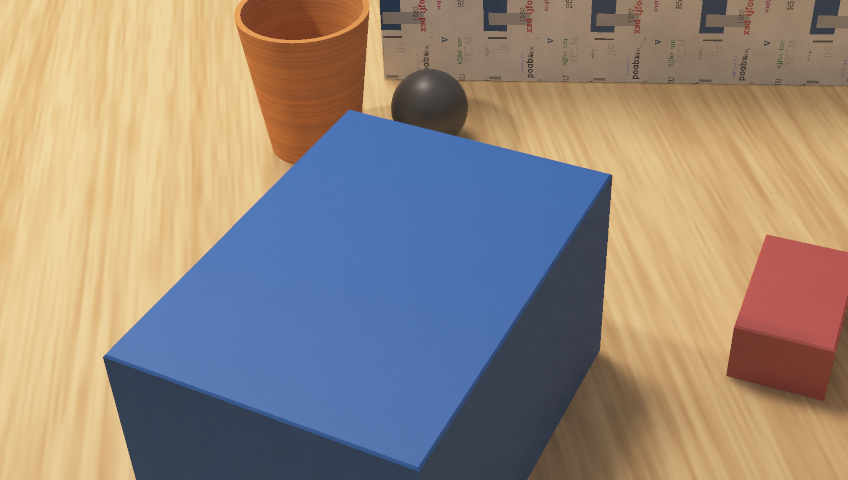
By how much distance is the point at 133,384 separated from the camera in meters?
0.399

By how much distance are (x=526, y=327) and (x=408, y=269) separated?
0.148 feet

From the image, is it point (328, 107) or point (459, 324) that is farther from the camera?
point (328, 107)

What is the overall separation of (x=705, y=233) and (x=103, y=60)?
36.8 centimetres

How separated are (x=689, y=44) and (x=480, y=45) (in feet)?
0.371

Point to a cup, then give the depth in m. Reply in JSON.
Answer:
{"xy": [306, 68], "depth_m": 0.592}

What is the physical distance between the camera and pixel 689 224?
23.15 inches

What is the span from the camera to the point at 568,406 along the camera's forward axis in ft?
1.634

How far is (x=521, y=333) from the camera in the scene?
1.351ft

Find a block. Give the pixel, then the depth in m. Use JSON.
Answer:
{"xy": [791, 318], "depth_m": 0.492}

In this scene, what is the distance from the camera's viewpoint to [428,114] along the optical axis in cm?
62.0

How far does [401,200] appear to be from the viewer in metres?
0.457

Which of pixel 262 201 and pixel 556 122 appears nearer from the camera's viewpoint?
pixel 262 201

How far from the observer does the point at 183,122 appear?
2.212 feet

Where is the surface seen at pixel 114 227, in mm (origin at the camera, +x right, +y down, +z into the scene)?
(-150, -6, 602)

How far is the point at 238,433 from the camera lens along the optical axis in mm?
387

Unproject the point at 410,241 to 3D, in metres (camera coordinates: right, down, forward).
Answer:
(-0.005, 0.001, 0.438)

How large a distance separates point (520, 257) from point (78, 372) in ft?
0.685

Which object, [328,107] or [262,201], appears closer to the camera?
[262,201]
